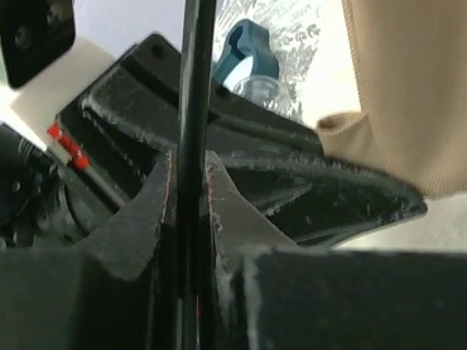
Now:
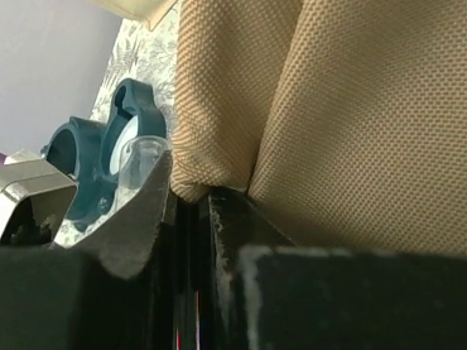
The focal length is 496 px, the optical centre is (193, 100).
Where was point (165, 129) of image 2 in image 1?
[279, 73]
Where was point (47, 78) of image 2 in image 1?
[162, 10]
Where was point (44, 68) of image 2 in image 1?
[161, 0]
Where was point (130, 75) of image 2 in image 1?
[247, 16]
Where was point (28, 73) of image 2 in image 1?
[145, 2]
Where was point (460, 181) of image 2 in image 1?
out of view
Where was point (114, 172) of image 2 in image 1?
hidden
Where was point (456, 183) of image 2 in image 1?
out of view
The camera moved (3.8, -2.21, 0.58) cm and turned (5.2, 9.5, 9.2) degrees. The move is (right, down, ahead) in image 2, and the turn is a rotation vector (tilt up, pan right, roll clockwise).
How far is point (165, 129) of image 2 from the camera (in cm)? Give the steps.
Match in image 1: (279, 73)
Lens distortion: small
Without the rotation = (279, 73) rotated by (-5.2, -9.5, -9.2) degrees = (194, 111)
Shift in x = 194 − 165 = 29 px
Pixels from centre = 194 − 193 = 1 px
Depth = (focal length × move right − pixels from centre × move ahead) ÷ shift = (496 × 3.8 − 1 × 0.58) ÷ 29 = (1884.8 − 0.58) ÷ 29 = 1884.22 ÷ 29 = 65.0 cm
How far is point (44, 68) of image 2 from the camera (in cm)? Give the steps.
Match in image 1: (161, 0)
Lens distortion: small
Without the rotation = (161, 0) rotated by (-5.2, -9.5, -9.2) degrees = (66, 57)
Shift in x = 66 − 44 = 22 px
Pixels from centre = 66 − 193 = -127 px
Depth = (focal length × move right − pixels from centre × move ahead) ÷ shift = (496 × 3.8 − (-127) × 0.58) ÷ 22 = (1884.8 − (-73.66)) ÷ 22 = 1958.46 ÷ 22 = 89.0 cm
